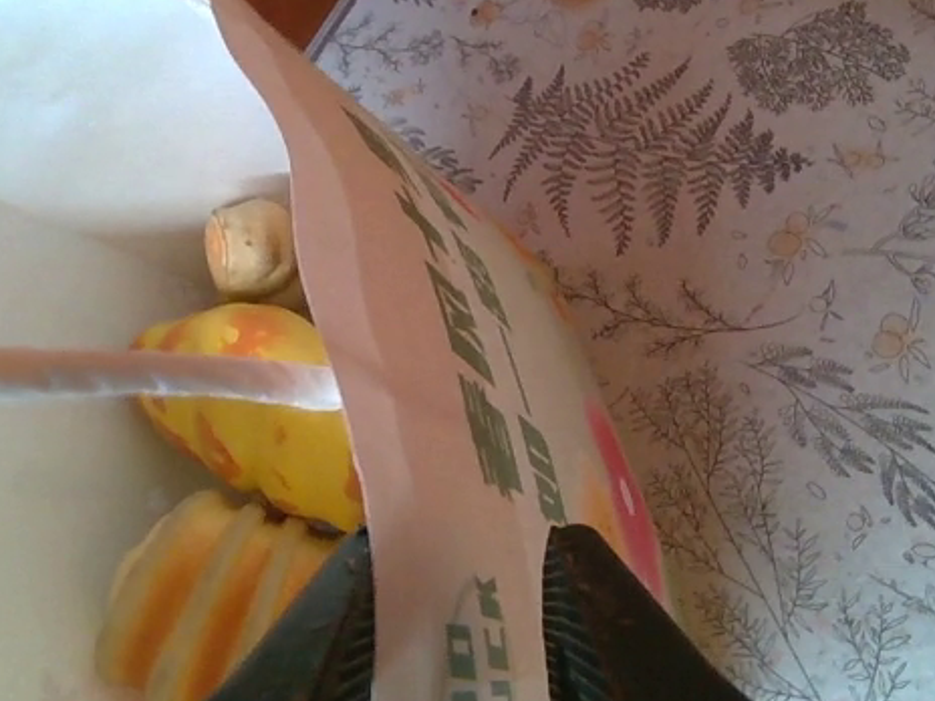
Input: Is the robot's tool lined up with the paper bag near [47, 133], allowing 50 millimeters of error?
Output: no
Input: how to center the jaws on the fake bread near [206, 605]? left or right, up or down, how much
(in mm)
Output: left by 70 millimeters and down by 97 millimeters
Input: Please tell me the depth of the paper bag near [47, 133] as seen from the camera. (in mm)
Output: 216 millimeters
Input: Along the gripper's forward direction, how far do the fingertips have left to the fake bread near [206, 605], in mm?
Output: 81 millimeters
